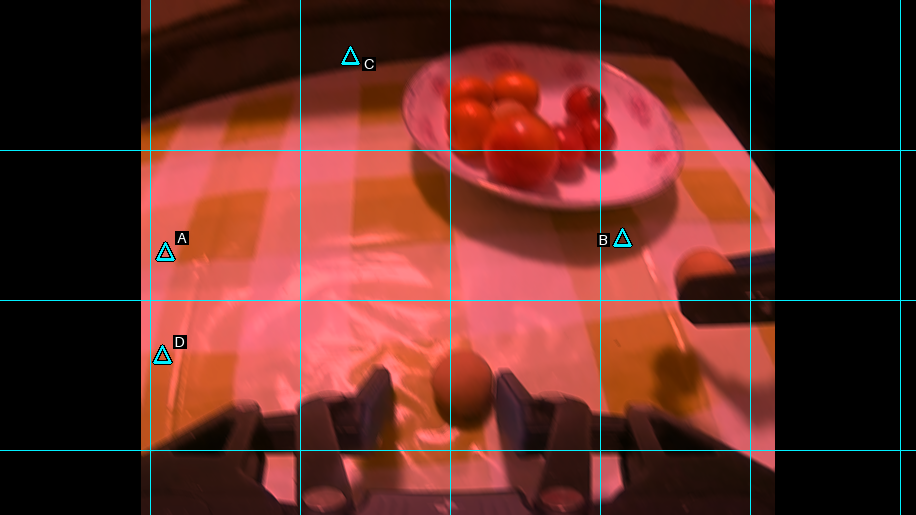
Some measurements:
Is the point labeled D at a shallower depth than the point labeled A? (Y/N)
Y
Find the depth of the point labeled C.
roughly 31.3 cm
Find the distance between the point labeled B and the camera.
roughly 22.7 cm
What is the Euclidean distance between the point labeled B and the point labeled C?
roughly 26.6 cm
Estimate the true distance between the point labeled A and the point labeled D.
roughly 7.5 cm
